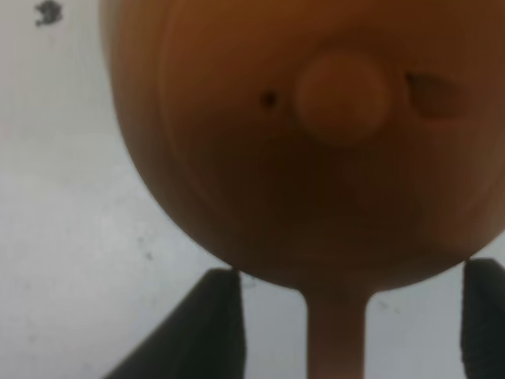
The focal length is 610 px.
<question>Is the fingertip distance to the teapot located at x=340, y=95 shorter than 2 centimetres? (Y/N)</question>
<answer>N</answer>
